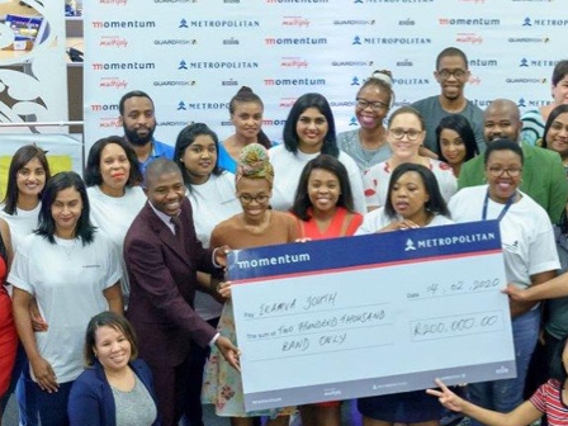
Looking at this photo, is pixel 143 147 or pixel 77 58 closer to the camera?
pixel 143 147

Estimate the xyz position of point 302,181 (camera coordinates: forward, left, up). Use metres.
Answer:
(4.89, -0.08, 0.13)

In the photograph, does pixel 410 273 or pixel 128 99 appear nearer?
pixel 410 273

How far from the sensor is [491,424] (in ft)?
15.1

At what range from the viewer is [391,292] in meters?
4.60

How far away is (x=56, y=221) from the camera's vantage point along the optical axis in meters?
4.66

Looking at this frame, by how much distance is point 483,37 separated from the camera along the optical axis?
7249 mm

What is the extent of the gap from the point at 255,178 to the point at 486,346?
111 centimetres

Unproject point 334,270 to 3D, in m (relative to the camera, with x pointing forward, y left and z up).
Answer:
(4.57, -0.19, -0.22)

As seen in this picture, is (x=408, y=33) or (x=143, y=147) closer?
(x=143, y=147)

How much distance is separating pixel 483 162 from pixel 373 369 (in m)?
1.07

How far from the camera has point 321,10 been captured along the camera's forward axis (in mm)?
7220

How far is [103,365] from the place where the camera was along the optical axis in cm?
441

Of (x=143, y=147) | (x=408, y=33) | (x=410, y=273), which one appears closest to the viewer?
(x=410, y=273)

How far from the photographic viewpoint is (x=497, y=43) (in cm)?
727

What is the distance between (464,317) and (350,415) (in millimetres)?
1329

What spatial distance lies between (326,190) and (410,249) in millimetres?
461

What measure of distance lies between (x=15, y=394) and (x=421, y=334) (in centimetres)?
222

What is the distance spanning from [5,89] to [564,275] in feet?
12.8

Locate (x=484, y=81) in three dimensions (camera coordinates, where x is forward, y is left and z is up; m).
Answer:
(7.33, -1.23, 0.80)

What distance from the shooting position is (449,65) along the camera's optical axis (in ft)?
19.9

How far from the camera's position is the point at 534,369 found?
499cm

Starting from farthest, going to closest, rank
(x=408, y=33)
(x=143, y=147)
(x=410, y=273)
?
(x=408, y=33), (x=143, y=147), (x=410, y=273)
